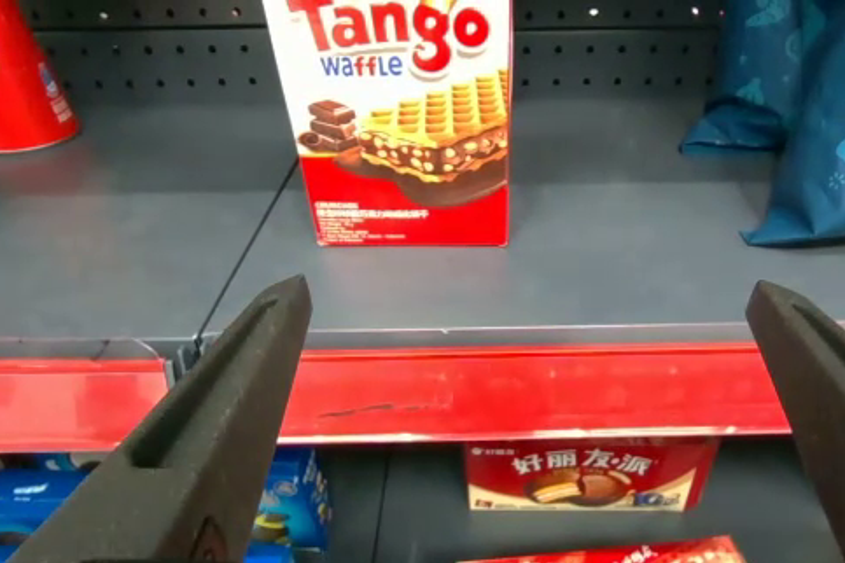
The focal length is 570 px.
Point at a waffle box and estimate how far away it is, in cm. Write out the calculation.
Location: (392, 67)
Edges: (291, 123), (508, 123)
Apparent size = 508 - 291 = 217 px
Real size ~ 11.0 cm
Distance = focal length * real size / apparent size = 570 * 11.0 / 217 = 28.9 cm
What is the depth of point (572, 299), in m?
0.273
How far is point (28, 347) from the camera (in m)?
0.260
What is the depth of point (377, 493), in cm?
67.4
